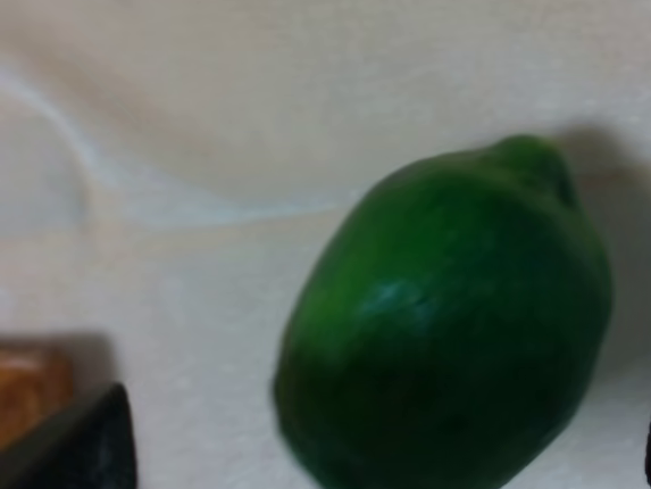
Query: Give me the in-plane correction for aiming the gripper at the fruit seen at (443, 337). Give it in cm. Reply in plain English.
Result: Translate 1.1 centimeters right and 1.4 centimeters up.
